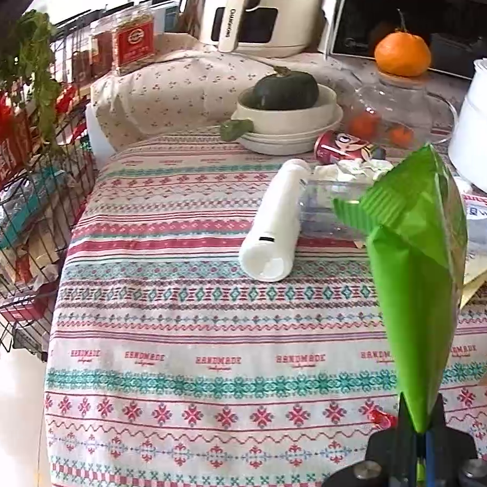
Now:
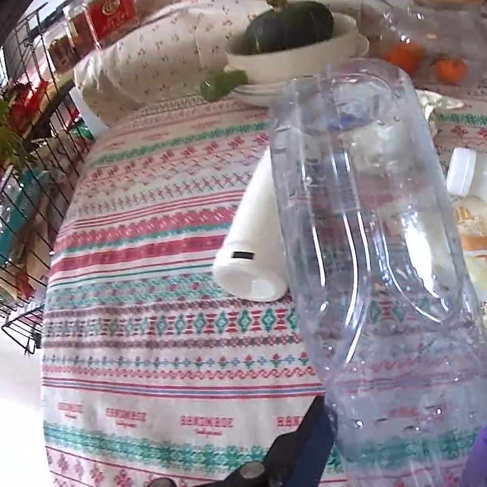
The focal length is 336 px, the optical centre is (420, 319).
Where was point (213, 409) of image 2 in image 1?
[225, 351]
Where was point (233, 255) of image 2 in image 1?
[260, 239]
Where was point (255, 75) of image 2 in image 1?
[259, 126]
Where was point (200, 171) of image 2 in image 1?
[213, 193]
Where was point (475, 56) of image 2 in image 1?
[421, 125]
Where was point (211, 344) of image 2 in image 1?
[226, 307]
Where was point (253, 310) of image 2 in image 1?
[260, 287]
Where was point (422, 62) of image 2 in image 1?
[379, 129]
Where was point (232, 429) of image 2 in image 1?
[240, 365]
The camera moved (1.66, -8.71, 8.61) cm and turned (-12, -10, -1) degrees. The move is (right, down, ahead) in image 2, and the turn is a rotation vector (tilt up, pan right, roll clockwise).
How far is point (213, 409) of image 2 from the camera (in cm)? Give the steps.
Match in image 1: (225, 351)
Lens distortion: too large to triangulate
Depth by eye: about 17.9 cm
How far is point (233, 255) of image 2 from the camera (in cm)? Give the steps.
Match in image 1: (260, 239)
Lens distortion: too large to triangulate
Depth by eye: about 16.9 cm
